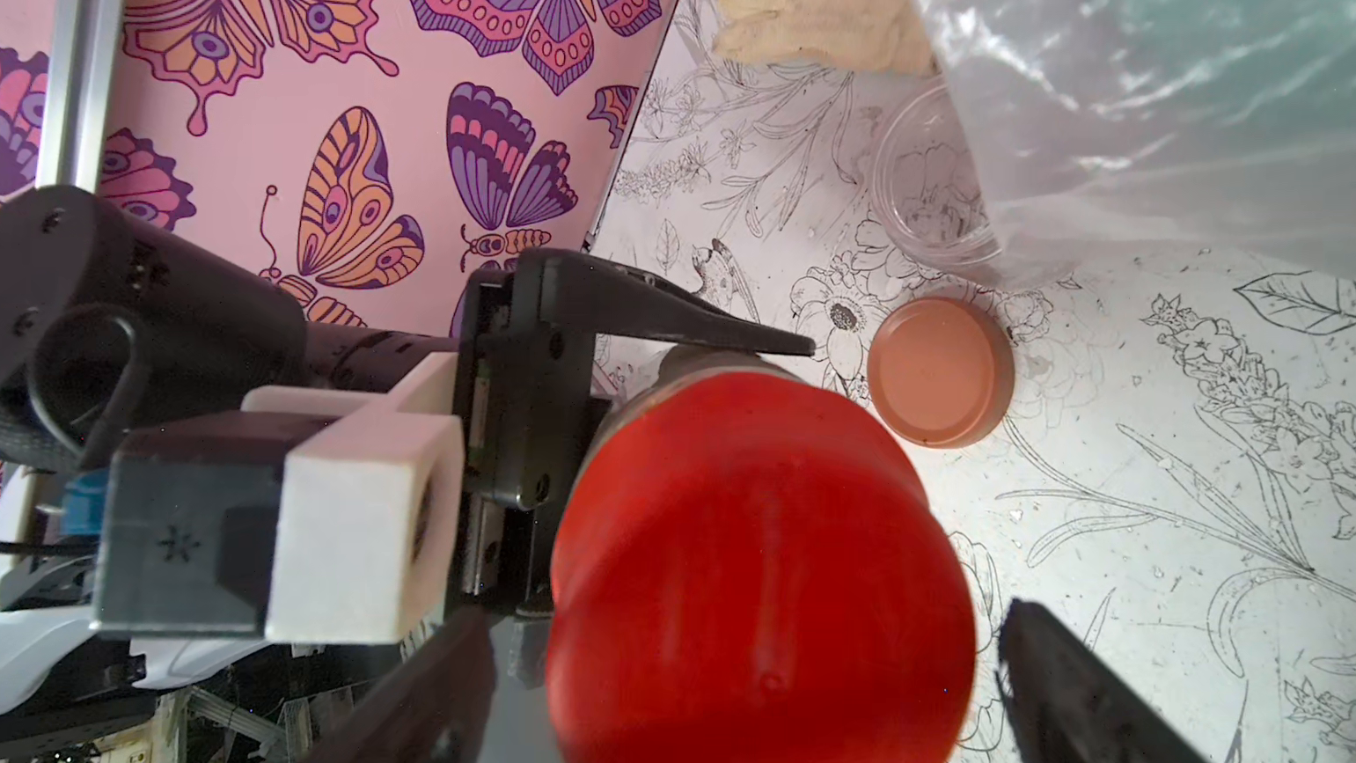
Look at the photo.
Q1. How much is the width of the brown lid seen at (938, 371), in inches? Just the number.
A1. 3.2

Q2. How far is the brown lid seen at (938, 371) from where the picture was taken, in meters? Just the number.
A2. 0.341

